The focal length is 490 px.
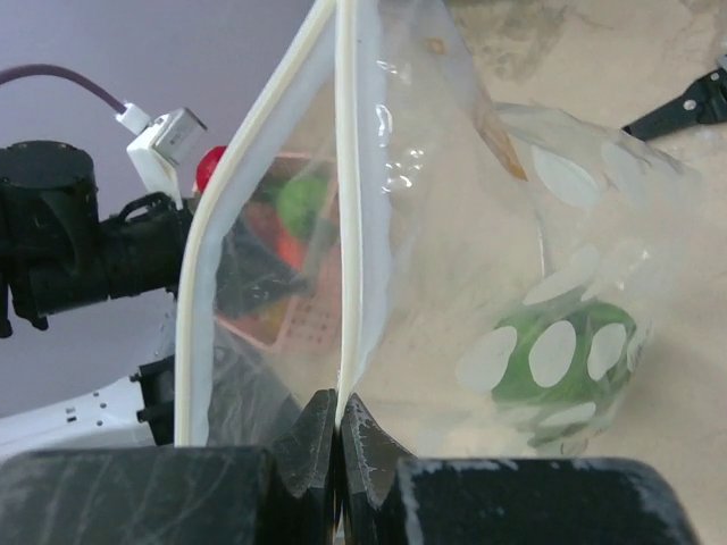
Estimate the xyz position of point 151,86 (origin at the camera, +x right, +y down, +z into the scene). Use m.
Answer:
(-0.283, -0.248, 0.647)

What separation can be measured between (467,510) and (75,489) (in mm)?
25

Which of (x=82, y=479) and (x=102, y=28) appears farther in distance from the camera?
(x=102, y=28)

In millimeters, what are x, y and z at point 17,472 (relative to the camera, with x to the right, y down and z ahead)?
(-23, 13, 32)

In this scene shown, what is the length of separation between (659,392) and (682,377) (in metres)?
0.02

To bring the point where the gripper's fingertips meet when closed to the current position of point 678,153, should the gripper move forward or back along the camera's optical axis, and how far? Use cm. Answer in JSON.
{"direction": "forward", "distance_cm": 22.7}

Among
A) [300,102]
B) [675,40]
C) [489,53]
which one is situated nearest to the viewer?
[300,102]

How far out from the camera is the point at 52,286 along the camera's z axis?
12.94 inches

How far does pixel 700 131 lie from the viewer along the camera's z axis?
0.37 meters

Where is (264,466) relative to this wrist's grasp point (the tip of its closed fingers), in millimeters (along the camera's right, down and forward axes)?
(1, -24, -111)

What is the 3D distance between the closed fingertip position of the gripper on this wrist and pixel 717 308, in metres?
0.31

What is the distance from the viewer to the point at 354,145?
117 millimetres

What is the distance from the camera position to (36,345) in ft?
2.30

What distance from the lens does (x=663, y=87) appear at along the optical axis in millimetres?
390

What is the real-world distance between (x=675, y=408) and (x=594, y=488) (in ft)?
1.20

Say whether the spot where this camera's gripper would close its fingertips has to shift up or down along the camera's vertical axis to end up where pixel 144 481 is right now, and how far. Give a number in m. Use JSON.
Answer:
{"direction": "up", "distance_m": 0.024}

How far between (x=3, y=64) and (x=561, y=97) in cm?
59.9

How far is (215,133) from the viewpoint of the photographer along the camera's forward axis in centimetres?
72.6

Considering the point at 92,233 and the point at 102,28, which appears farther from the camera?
the point at 102,28

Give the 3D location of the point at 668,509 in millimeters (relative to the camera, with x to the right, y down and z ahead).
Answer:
(20, 15, 32)

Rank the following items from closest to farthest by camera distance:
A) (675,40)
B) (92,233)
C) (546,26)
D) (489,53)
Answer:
(92,233) < (675,40) < (546,26) < (489,53)

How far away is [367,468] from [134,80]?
688 mm

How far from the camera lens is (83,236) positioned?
31.9 cm

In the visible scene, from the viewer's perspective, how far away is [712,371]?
0.33 meters

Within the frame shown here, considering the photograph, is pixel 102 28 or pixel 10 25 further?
pixel 102 28

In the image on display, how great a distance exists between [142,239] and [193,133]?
0.09 meters

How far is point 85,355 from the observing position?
2.464ft
